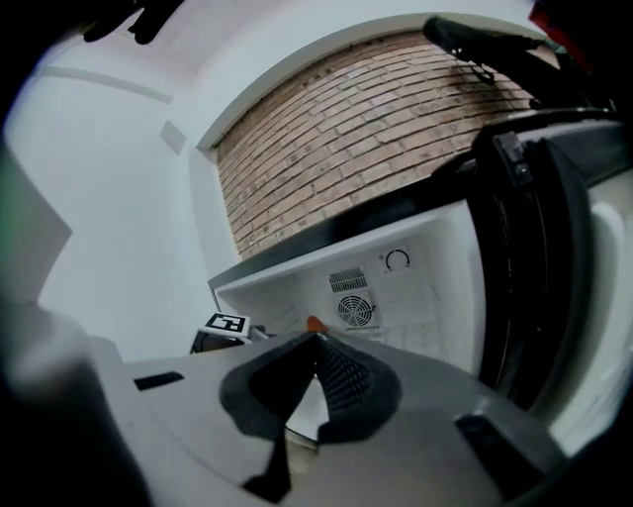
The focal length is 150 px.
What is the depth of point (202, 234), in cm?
63.4
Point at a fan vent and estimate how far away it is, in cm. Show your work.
Position in the image: (354, 310)
Opposite edges: (341, 299), (368, 322)
Size in pixels = √((368 - 341)² + (322 - 299)²) = 35 px
Physical size ≈ 8.5 cm
Distance from the camera = focal length × physical size / size in pixels = 150 × 8.5 / 35 = 36.4 cm
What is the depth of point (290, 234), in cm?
61.9
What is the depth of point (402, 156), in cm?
41.7
